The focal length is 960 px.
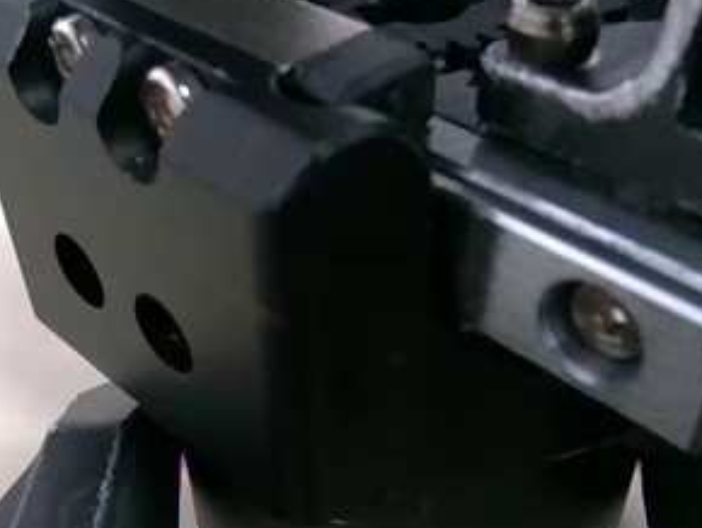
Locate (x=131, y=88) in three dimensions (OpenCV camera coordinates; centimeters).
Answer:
(-1.4, -1.1, 6.1)

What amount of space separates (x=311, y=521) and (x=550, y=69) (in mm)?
33

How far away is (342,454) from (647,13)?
38 millimetres

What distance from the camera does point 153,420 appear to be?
0.247ft

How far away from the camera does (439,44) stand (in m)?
0.071

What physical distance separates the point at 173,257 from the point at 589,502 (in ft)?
0.137

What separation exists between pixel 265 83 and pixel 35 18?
0.020 metres

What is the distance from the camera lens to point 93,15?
6.4 centimetres

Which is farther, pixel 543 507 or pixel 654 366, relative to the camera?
pixel 543 507

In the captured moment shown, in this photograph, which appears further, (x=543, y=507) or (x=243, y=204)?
(x=543, y=507)

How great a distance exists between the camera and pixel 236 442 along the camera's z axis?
0.210ft

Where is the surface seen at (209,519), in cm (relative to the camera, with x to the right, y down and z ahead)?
(-1.3, 2.3, 8.5)

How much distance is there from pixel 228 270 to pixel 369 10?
2.9 centimetres

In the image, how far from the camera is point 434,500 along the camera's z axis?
71 mm

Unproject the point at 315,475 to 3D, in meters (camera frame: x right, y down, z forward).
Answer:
(-0.002, 0.014, 0.062)

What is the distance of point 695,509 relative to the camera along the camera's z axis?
0.255 ft

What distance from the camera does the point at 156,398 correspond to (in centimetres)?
7.0

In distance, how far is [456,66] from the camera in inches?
2.77

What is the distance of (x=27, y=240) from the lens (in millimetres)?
73
